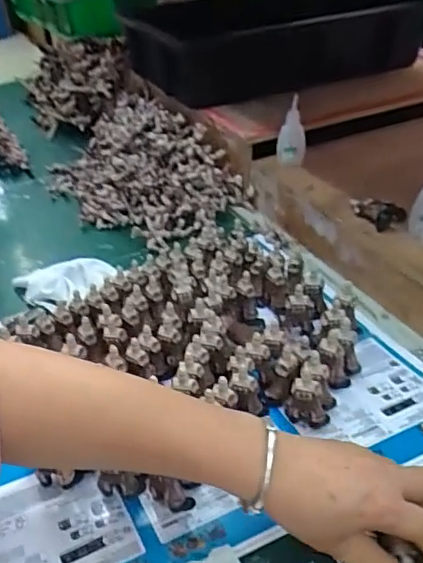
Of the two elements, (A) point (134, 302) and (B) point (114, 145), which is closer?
(A) point (134, 302)

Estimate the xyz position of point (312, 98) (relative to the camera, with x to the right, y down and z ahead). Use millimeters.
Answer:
(145, -261, 849)

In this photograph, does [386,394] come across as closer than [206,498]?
No

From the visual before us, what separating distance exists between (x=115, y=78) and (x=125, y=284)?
663mm

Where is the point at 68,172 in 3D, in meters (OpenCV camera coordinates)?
(-0.234, -0.171, 0.896)

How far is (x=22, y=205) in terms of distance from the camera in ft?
2.856

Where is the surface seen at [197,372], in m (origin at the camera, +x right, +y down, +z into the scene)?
(-0.012, 0.080, 0.459)

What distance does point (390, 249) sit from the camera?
582mm

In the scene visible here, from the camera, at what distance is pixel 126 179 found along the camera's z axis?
793 millimetres

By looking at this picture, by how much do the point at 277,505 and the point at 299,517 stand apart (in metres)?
0.016

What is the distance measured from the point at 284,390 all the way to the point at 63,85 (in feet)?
2.811

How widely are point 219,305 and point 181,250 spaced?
0.100 meters

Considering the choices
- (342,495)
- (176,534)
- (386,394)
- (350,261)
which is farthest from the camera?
(350,261)

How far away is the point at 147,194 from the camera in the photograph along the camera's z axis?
76.0 cm

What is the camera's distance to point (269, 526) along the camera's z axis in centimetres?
37.2

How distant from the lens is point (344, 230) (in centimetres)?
62.8

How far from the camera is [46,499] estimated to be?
15.57 inches

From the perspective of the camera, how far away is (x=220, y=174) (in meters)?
0.791

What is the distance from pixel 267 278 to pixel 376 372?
0.147m

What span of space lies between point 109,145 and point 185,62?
10.04 inches

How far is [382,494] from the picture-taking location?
309 mm

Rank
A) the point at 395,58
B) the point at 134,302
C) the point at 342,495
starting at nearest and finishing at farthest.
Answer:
the point at 342,495 → the point at 134,302 → the point at 395,58

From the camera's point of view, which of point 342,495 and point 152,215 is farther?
point 152,215
